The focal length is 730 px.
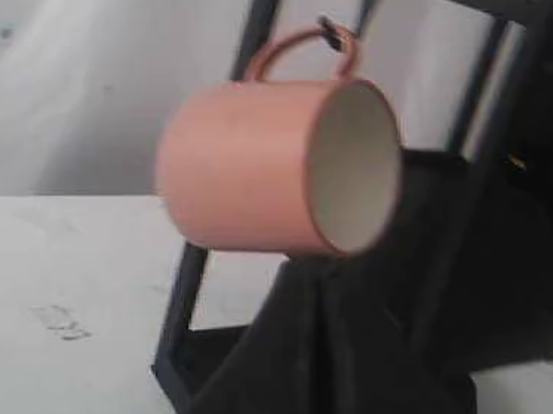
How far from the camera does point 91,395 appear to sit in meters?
0.51

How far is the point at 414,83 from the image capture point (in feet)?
3.39

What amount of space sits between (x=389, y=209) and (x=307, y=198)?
6.8cm

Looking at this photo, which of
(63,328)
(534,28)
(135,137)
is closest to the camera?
(534,28)

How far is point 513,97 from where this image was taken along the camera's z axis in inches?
11.20

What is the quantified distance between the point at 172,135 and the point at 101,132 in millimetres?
550

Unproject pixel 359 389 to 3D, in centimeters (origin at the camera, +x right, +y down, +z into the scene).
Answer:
(0.9, 1.9, 8.2)

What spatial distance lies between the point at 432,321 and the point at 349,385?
8.90 inches

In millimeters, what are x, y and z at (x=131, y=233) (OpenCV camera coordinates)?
(-142, 25, 732)

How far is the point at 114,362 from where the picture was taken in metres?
0.54

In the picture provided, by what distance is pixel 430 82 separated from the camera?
104.4 centimetres

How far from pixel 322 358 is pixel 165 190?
244 millimetres

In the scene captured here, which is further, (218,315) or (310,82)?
(218,315)

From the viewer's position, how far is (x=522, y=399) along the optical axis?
619 mm

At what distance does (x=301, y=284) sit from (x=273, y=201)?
0.20 m

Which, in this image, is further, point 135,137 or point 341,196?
point 135,137

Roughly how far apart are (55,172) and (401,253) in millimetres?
580

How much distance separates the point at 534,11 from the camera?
280mm

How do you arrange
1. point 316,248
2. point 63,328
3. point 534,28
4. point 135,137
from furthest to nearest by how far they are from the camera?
point 135,137, point 63,328, point 316,248, point 534,28

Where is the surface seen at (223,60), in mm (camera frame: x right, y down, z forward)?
(-66, -179, 882)

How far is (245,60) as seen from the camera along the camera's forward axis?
42.0cm

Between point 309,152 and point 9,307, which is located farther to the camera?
point 9,307

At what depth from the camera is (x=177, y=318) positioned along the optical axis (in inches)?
20.48
